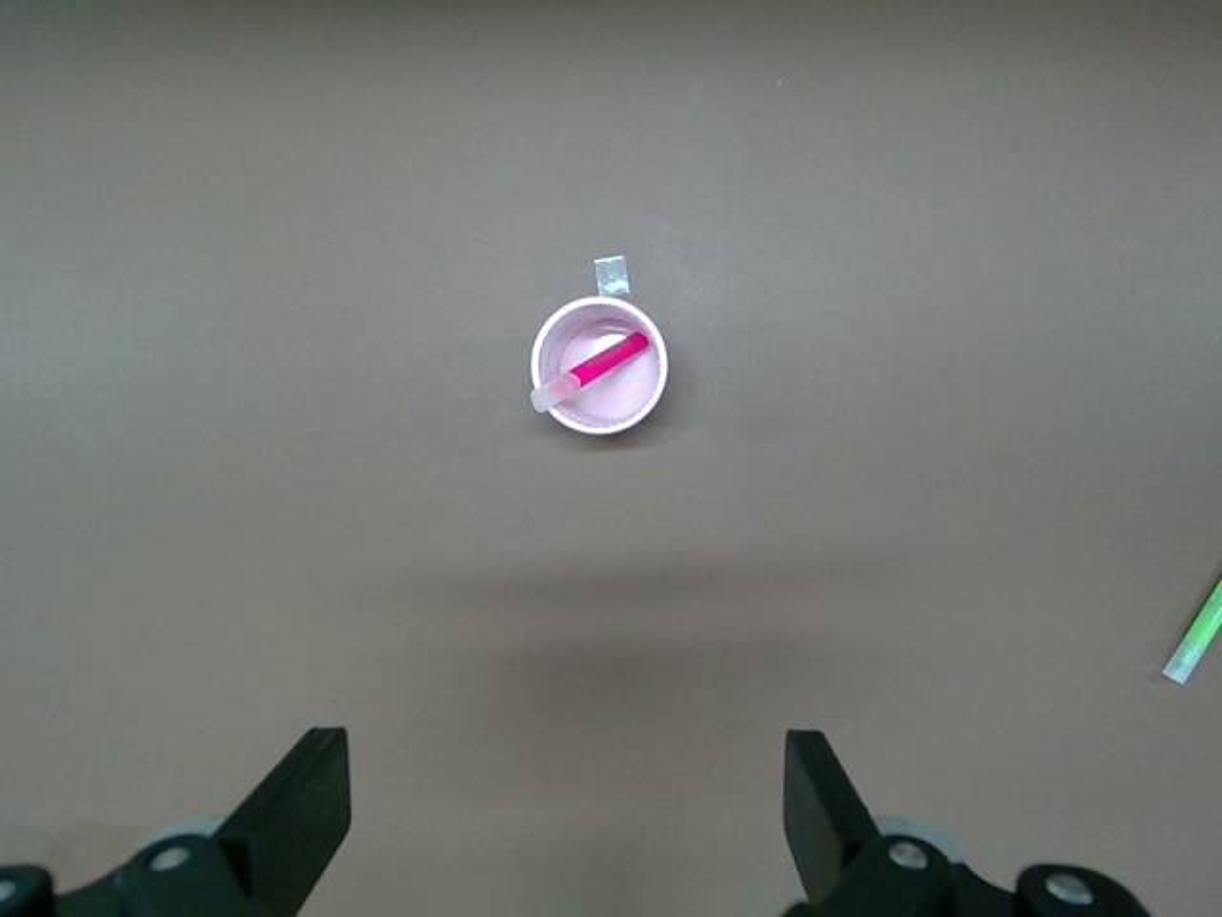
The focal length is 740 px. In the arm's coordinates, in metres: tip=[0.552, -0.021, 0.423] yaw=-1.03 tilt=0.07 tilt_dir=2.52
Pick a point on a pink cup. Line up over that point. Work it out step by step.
Pink cup: at (602, 369)
Where the gripper would land: (637, 483)
Error right in the picture ≈ -0.021 m
Error up in the picture ≈ 0.089 m
Picture right, in the arm's axes = (cos(yaw), sin(yaw)) = (cos(-1.03), sin(-1.03)) = (0.515, -0.857)
Picture up, in the arm's axes = (-sin(yaw), cos(yaw)) = (0.857, 0.515)
Move = error right · picture right + error up · picture up = -0.021 · (0.515, -0.857) + 0.089 · (0.857, 0.515) = (0.065, 0.064) m
New position = tip + move = (0.552, -0.021) + (0.065, 0.064) = (0.617, 0.043) m
Length of the move = √(0.065² + 0.064²) = 0.091 m
Lined up to begin with (within 0.02 m)? 0.091 ≥ 0.02, so no
